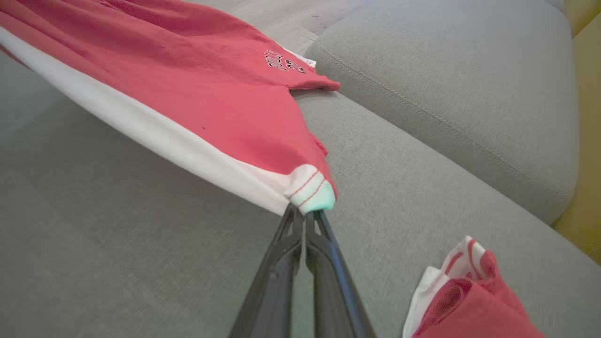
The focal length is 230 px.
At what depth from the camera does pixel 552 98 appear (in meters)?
0.453

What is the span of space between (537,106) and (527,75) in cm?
10.3

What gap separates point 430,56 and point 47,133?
0.569m

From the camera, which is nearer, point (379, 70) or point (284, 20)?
point (379, 70)

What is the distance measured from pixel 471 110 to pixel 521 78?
0.709 ft

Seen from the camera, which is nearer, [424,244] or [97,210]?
[97,210]

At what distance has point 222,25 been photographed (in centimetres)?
28.4

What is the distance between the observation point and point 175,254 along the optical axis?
16.7cm

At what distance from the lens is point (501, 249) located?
22.2 centimetres

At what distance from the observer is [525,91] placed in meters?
0.439

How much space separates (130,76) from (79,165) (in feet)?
0.290

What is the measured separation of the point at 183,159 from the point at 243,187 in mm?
39

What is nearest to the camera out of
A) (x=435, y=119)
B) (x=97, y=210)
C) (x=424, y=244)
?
(x=97, y=210)

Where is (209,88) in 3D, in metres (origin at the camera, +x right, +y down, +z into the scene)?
(-0.089, -0.096, 0.222)

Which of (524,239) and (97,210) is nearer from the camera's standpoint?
(97,210)

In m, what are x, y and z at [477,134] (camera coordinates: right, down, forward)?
(0.288, -0.087, 0.372)

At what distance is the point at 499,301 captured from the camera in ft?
0.452

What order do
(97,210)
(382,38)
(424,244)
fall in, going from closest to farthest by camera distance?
1. (97,210)
2. (424,244)
3. (382,38)

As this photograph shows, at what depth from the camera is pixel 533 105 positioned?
16.54 inches

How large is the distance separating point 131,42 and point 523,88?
0.656 m

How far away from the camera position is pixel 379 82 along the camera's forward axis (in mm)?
410

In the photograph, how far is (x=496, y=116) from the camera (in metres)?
0.383

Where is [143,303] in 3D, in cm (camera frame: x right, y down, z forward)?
(-10.5, 7.7, 15.1)
